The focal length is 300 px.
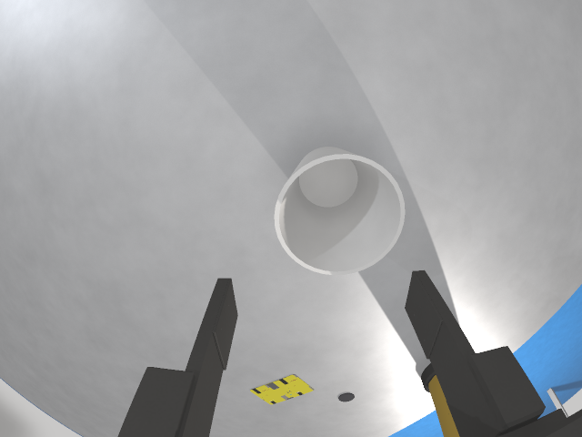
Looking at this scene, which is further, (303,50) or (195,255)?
(195,255)

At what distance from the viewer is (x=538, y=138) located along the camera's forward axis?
0.240m

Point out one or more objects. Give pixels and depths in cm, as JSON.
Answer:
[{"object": "card", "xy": [282, 390], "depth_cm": 40.4}, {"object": "cup", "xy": [338, 212], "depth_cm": 26.5}, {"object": "coin", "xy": [346, 397], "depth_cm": 41.0}]

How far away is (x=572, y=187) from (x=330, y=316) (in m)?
0.356

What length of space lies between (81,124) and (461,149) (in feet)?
1.262

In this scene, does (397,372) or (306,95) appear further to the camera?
(397,372)

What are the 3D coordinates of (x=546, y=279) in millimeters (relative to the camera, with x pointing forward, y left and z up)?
(317, -373, -89)

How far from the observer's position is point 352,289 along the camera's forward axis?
32.0 centimetres

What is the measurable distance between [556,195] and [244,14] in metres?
0.398

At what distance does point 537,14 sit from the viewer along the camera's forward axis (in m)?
0.183

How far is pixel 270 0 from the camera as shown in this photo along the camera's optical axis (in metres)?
0.204

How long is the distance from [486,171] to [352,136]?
14.8 cm

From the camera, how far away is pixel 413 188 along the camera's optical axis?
270 millimetres

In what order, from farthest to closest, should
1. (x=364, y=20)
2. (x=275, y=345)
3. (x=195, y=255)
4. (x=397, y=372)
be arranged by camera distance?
(x=397, y=372) → (x=275, y=345) → (x=195, y=255) → (x=364, y=20)

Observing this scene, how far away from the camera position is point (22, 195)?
282 mm

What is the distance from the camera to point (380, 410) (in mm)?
434

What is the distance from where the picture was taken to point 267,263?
308 millimetres

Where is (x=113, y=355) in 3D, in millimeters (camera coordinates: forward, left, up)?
(396, 293, -226)
